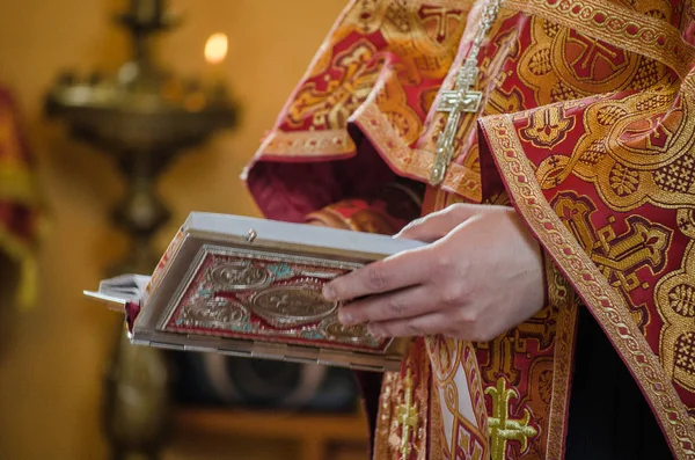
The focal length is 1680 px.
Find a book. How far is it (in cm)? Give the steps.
Position in the image: (254, 293)
Endpoints: (85, 291), (407, 340)
Apparent size = sqrt((407 - 85)**2 + (340 - 291)**2) = 326 px
Actual size ~ 24.5 cm
Depth = focal length * actual size / apparent size = 1680 * 24.5 / 326 = 126.3 cm
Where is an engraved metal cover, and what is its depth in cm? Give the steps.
Position in the image: (263, 300)
Endpoints: (180, 286), (388, 340)
Apparent size = sqrt((388 - 180)**2 + (340 - 286)**2) = 215 px
Actual size ~ 16.3 cm
Depth = focal length * actual size / apparent size = 1680 * 16.3 / 215 = 127.4 cm
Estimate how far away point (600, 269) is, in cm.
122.7
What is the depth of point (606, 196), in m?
1.237
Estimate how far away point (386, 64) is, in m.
1.508
